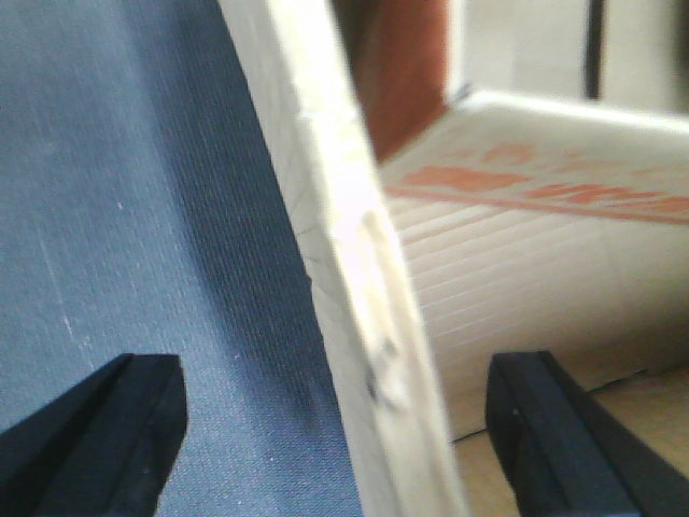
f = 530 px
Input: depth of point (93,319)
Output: Roughly 24.3 cm
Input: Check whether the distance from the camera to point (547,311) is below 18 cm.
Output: Nope
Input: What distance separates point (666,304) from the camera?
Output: Roughly 28.2 cm
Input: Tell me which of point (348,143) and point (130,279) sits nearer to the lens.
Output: Point (348,143)
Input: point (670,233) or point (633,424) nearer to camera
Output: Point (633,424)
